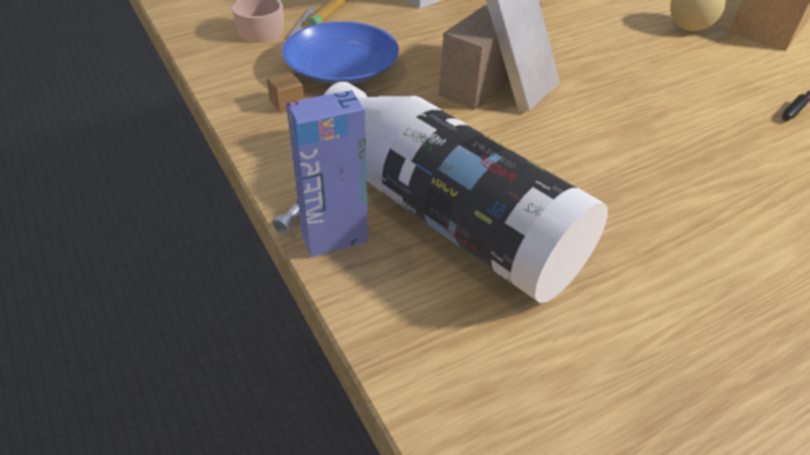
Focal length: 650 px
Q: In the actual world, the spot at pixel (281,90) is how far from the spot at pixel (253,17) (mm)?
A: 102 mm
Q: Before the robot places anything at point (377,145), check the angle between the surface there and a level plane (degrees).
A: 58°
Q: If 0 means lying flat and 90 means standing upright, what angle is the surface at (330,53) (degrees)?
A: 0°
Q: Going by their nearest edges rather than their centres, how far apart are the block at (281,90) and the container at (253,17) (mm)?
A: 78 mm
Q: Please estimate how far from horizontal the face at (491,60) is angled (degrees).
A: 90°
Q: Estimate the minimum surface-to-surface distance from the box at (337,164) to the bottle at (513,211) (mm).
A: 14 mm
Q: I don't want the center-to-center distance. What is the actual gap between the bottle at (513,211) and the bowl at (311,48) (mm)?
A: 42 mm
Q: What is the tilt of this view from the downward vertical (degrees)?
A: 46°
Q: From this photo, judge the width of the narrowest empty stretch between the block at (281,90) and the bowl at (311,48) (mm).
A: 6 mm
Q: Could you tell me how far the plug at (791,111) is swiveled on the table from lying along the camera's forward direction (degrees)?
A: 42°
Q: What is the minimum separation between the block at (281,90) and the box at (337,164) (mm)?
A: 122 mm
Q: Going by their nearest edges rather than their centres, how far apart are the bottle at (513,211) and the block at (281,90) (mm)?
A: 48 mm
